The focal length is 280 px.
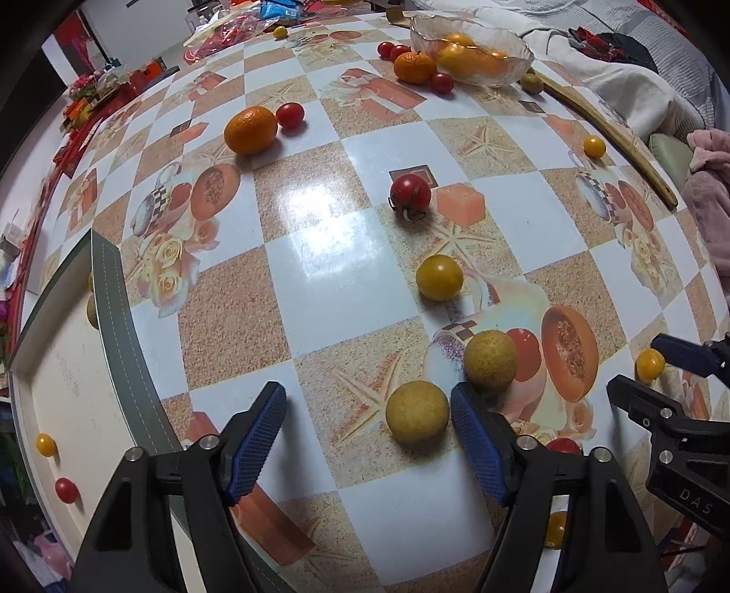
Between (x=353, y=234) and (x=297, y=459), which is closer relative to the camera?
(x=297, y=459)

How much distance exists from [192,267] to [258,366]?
7.7 centimetres

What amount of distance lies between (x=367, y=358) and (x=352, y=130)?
155 millimetres

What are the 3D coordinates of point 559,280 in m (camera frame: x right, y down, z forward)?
(0.109, -0.018, 0.133)

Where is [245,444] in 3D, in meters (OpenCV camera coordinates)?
(-0.038, 0.041, 0.074)

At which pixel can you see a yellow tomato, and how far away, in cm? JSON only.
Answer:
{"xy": [439, 277], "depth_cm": 11.7}

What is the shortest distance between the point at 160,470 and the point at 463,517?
0.422ft

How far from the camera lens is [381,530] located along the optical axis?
4.09 inches

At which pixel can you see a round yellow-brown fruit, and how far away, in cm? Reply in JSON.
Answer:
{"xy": [416, 413], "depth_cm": 10.0}

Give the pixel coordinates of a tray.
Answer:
(116, 319)

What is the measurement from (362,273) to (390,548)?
140 millimetres

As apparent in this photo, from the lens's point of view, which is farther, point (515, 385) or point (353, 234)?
point (353, 234)

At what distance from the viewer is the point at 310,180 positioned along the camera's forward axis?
15.7cm

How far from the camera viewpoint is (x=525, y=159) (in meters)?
0.158

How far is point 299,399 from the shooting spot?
123 mm

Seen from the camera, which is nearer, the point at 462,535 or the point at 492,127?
the point at 462,535

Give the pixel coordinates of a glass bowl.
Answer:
(515, 59)

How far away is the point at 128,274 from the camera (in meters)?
0.148

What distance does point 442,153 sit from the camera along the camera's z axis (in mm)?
159

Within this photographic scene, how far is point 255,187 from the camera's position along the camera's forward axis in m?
0.159

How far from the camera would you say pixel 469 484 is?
10.8cm
